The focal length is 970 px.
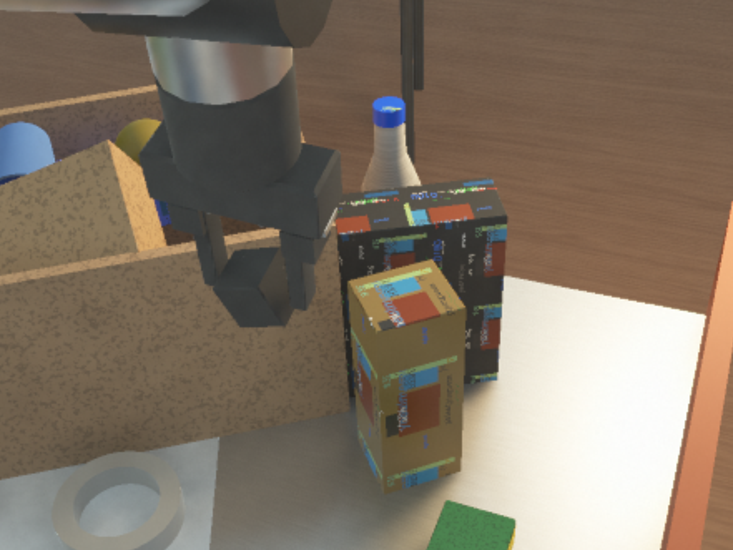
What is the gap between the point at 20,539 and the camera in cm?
83.0

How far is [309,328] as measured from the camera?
85.8cm

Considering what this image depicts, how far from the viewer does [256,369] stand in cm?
87.3

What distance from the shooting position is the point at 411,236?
0.84m

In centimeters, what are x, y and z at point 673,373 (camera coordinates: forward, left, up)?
(95.9, -29.7, -9.5)

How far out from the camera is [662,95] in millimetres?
2608

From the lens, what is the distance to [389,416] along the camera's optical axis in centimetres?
79.6

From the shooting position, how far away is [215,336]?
2.751 feet

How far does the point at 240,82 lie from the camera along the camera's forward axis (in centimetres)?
47.5

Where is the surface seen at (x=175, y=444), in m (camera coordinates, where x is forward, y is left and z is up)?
(0.907, 0.180, -0.160)

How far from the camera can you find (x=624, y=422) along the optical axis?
911 millimetres
